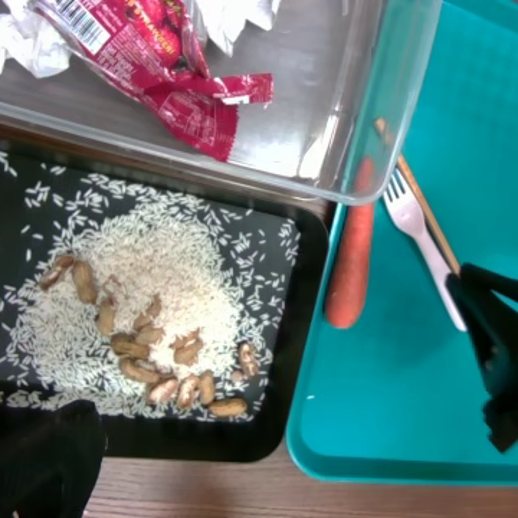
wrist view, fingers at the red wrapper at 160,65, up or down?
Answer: up
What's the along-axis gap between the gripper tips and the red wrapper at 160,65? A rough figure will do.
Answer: 23 cm
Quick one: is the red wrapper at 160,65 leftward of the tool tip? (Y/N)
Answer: Y
